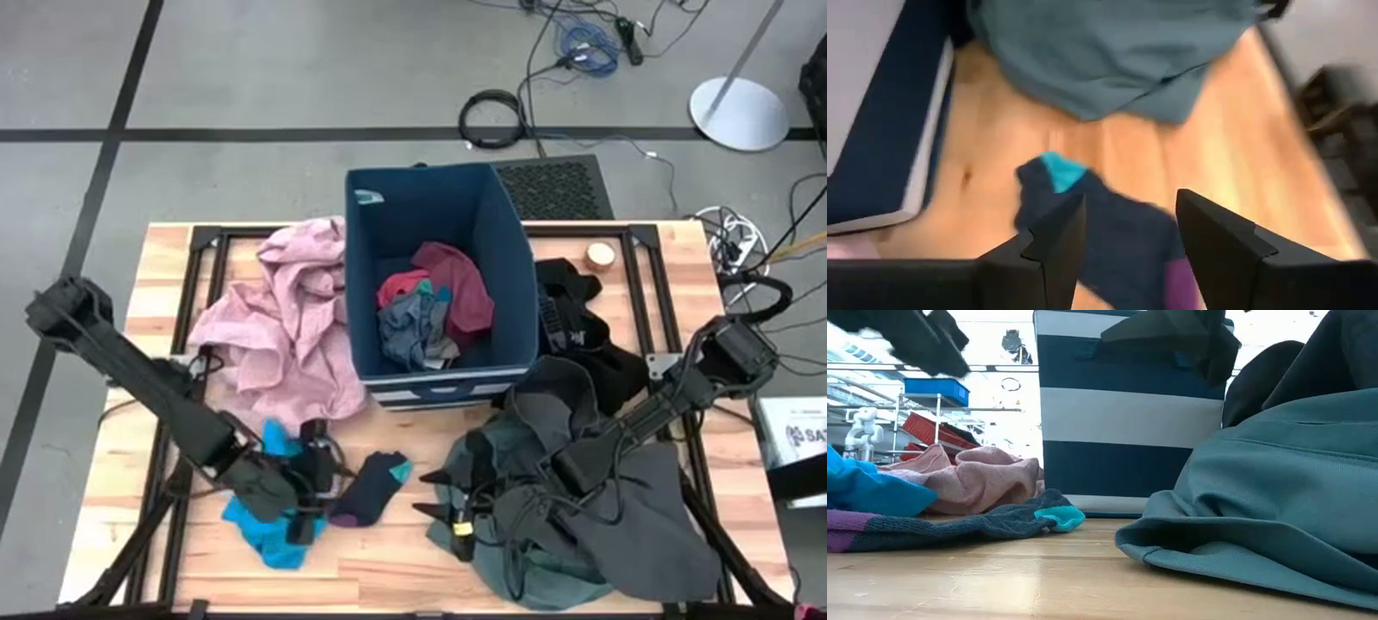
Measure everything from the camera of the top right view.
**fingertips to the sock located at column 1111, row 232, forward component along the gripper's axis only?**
8.4 cm.

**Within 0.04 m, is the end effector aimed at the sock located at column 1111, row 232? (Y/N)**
N.

